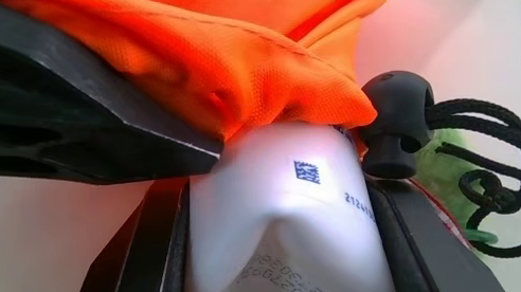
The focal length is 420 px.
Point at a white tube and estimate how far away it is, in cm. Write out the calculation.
Pixel: (287, 238)
Opposite edges: (190, 236), (380, 240)
Size in pixels = sqrt((380 - 190)**2 + (240 - 236)**2) = 190 px
Actual size ~ 3.0 cm
Distance from the camera = focal length * actual size / size in pixels = 420 * 3.0 / 190 = 6.6 cm
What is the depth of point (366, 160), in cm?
7.6
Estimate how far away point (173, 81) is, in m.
0.06
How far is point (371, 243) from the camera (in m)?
0.07
